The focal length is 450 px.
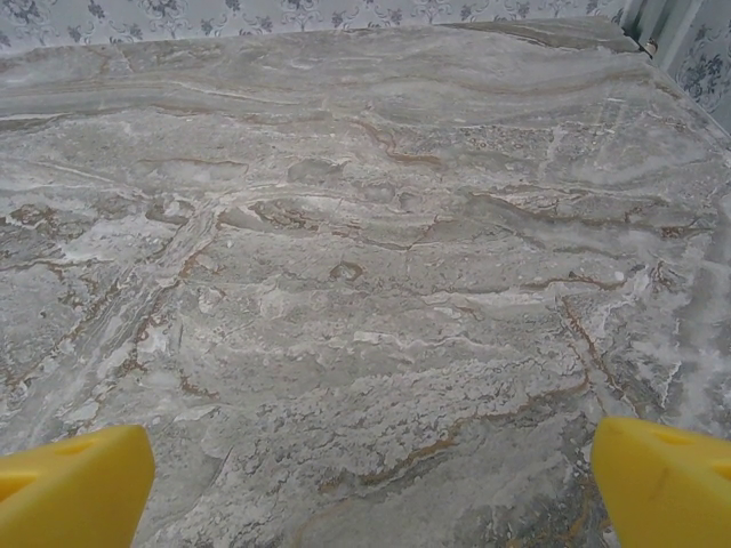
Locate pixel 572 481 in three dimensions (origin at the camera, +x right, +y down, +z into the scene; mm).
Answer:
(69, 69, 148)

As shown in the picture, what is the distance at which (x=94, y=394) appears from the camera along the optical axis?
6.76 inches

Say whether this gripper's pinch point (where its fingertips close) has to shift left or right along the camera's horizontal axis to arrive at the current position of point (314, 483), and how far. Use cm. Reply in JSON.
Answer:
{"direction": "left", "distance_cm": 1.9}

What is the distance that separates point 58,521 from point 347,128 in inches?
9.93

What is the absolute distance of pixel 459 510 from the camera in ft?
0.469

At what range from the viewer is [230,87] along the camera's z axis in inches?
12.53

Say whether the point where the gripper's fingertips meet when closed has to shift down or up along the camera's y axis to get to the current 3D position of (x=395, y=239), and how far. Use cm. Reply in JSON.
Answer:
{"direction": "up", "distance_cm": 5.3}

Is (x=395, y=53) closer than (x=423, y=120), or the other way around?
(x=423, y=120)

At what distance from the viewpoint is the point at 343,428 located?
0.529 feet

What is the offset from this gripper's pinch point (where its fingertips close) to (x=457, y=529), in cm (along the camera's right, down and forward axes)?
(2.8, 4.5, 4.6)

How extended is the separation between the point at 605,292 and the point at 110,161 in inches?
11.03

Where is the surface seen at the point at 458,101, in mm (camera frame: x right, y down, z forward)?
(61, -117, 299)

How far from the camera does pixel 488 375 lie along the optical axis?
0.567 ft

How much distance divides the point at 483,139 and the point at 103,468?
9.98 inches

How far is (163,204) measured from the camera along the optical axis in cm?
24.0

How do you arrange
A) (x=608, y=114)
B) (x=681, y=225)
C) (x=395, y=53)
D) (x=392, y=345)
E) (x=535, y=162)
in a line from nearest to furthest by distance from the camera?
(x=392, y=345) → (x=681, y=225) → (x=535, y=162) → (x=608, y=114) → (x=395, y=53)

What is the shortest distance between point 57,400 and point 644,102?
0.366 metres

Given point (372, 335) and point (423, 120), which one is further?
point (423, 120)

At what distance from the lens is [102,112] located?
0.301 metres

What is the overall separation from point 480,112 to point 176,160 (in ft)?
0.633

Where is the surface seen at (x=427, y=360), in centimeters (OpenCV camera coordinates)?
(2.4, 3.4, 17.8)

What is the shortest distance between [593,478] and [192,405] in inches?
5.69

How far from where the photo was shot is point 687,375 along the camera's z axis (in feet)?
0.559

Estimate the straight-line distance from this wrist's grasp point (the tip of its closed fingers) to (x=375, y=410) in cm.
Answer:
7.4

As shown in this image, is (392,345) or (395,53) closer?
(392,345)

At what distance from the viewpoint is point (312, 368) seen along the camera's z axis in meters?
0.177

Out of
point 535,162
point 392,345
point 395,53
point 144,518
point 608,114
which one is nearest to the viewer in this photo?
point 144,518
